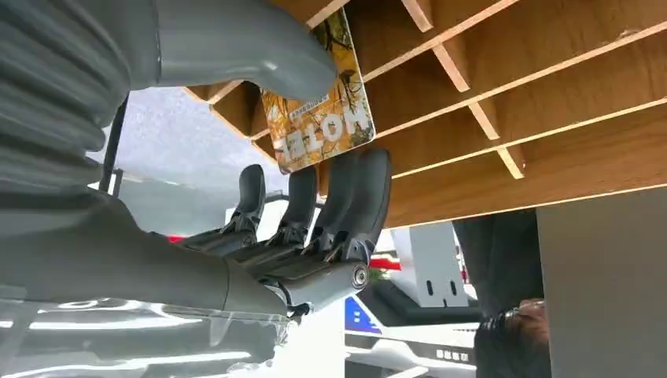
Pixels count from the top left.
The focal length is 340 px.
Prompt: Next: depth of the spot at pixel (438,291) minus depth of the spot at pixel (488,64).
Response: Subtracting the depth of the spot at pixel (488,64) from that of the spot at pixel (438,291) gives 94.2 cm.

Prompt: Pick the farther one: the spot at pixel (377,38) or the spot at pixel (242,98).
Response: Of the spot at pixel (377,38) and the spot at pixel (242,98), the one sitting further away is the spot at pixel (242,98).

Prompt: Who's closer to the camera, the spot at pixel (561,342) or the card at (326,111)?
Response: In this photo, of the spot at pixel (561,342) and the card at (326,111), the one closer to the camera is the card at (326,111).

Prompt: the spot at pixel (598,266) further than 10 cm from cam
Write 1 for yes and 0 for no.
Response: 1

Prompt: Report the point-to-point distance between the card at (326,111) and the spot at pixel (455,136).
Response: distance from the card at (326,111) to the spot at pixel (455,136) is roughly 5.4 cm

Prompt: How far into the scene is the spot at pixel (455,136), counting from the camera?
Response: In camera coordinates, the spot at pixel (455,136) has a depth of 13.7 cm.

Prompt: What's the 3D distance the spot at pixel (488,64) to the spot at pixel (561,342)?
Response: The straight-line distance between the spot at pixel (488,64) and the spot at pixel (561,342) is 13.3 cm.

